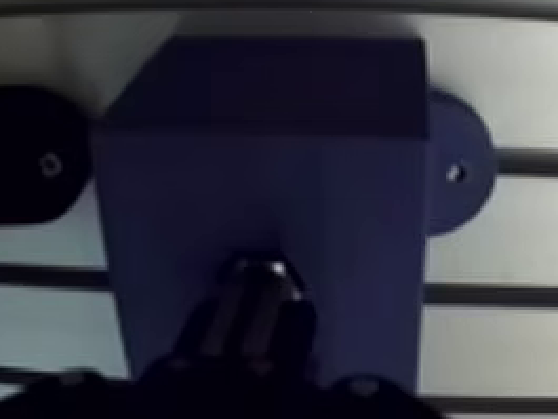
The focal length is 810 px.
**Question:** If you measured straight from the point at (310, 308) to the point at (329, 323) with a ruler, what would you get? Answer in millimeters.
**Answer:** Approximately 19mm.

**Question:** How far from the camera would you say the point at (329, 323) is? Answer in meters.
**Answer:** Approximately 0.19m.

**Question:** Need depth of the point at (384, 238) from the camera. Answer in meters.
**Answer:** Approximately 0.18m.

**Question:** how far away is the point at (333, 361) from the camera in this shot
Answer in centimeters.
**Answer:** Approximately 19cm.

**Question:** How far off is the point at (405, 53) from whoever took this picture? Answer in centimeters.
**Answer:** Approximately 21cm.

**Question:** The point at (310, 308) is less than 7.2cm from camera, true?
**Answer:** Nope.

